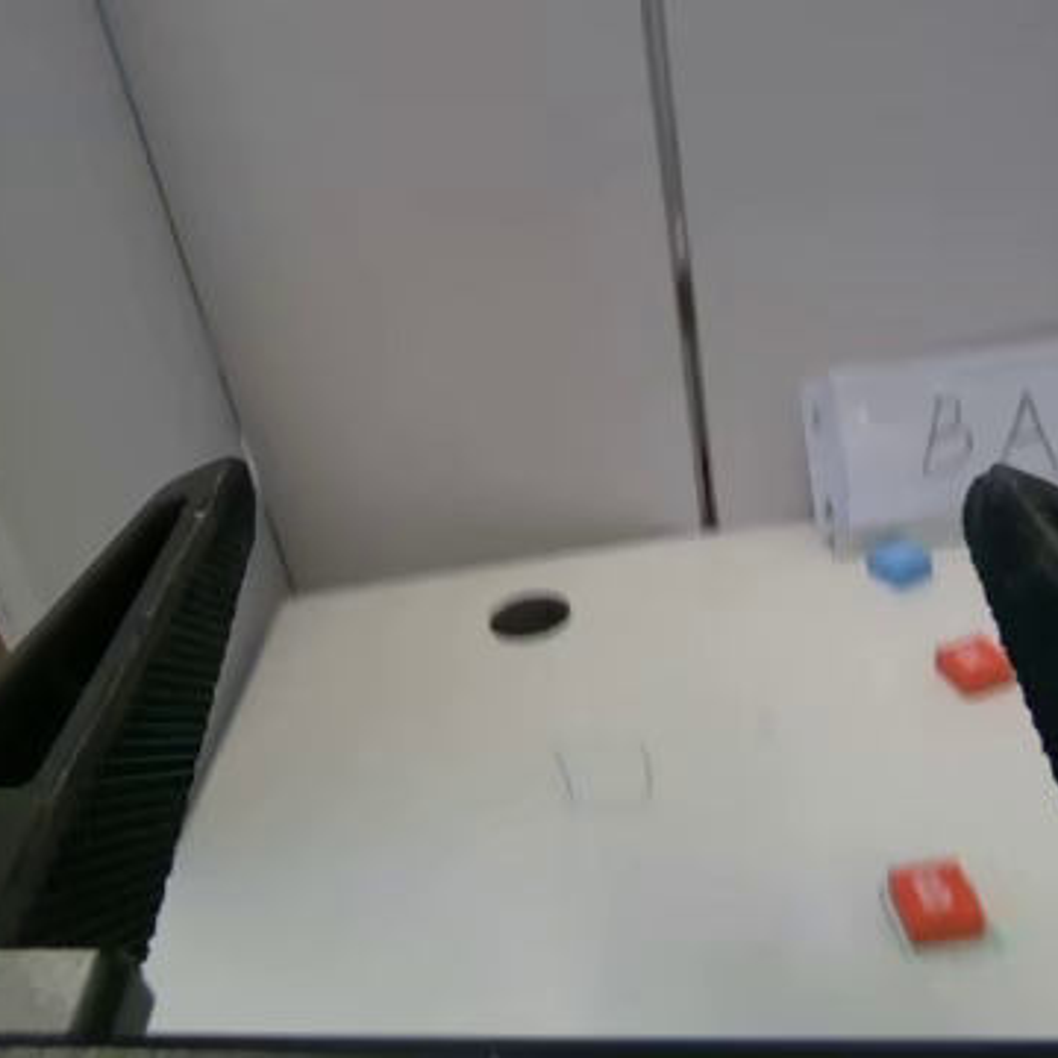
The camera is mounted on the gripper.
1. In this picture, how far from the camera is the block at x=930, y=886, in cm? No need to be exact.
41 cm
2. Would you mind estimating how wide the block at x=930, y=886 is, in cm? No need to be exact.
3 cm
